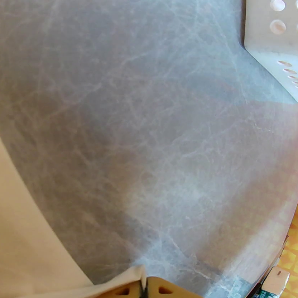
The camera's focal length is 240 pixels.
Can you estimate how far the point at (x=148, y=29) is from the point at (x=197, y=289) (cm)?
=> 17.8
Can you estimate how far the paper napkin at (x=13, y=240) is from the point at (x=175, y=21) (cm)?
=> 9.0
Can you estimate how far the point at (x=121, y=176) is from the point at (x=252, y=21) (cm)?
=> 10.8
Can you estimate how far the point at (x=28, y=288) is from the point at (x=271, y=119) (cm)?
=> 19.4
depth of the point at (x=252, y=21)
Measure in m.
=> 0.109
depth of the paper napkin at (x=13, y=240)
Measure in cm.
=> 5.1
